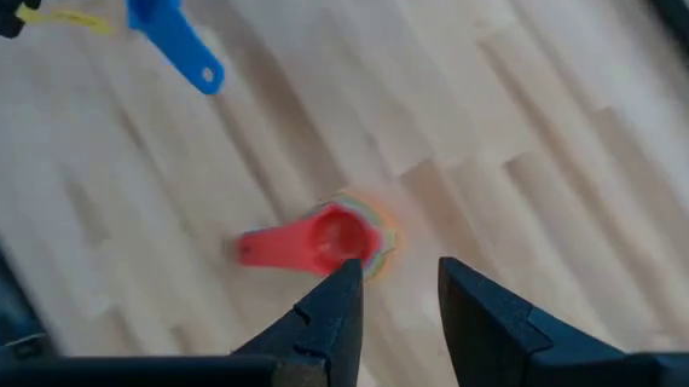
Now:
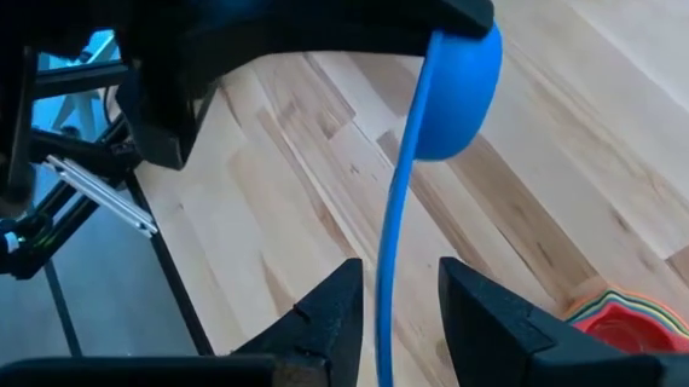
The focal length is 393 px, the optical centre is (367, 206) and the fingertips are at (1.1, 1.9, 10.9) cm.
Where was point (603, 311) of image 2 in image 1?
[327, 210]
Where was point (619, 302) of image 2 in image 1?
[341, 203]
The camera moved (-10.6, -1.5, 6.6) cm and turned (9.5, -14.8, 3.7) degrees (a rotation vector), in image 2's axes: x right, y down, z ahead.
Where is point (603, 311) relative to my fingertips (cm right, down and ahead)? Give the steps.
In image 1: (327, 210)
Lens distortion: small
Corrected for the turn = (327, 210) rotated by (-9.5, 14.8, -3.7) degrees = (432, 276)
Disparity in x = 432 − 603 = -171 px
Pixels from centre = 432 − 367 = 65 px
Depth = (focal length × move right − pixels from centre × move ahead) ÷ disparity = (393 × (-10.6) − 65 × 6.6) ÷ (-171) = (-4165.8 − 429) ÷ (-171) = -4594.8 ÷ (-171) = 26.9 cm
Right of the camera ≈ 16.4 cm
Down from the camera ≈ 7.2 cm
From the fingertips = (right, down, depth) − fingertips = (16.4, 7.2, 26.9) − (1.1, 1.9, 10.9) = (15.3, 5.3, 16.0) cm
Between the fingers? no
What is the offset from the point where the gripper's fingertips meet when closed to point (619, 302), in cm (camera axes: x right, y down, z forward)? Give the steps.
In image 1: (341, 203)
Lens distortion: small
Corrected for the turn = (341, 203) rotated by (-9.5, 14.8, -3.7) degrees = (446, 268)
Disparity in x = 446 − 619 = -173 px
Pixels from centre = 446 − 367 = 79 px
Depth = (focal length × move right − pixels from centre × move ahead) ÷ disparity = (393 × (-10.6) − 79 × 6.6) ÷ (-173) = (-4165.8 − 521.4) ÷ (-173) = -4687.2 ÷ (-173) = 27.1 cm
Right of the camera ≈ 17.6 cm
Down from the camera ≈ 6.7 cm
From the fingertips = (right, down, depth) − fingertips = (17.6, 6.7, 27.1) − (1.1, 1.9, 10.9) = (16.5, 4.8, 16.2) cm
Between the fingers? no
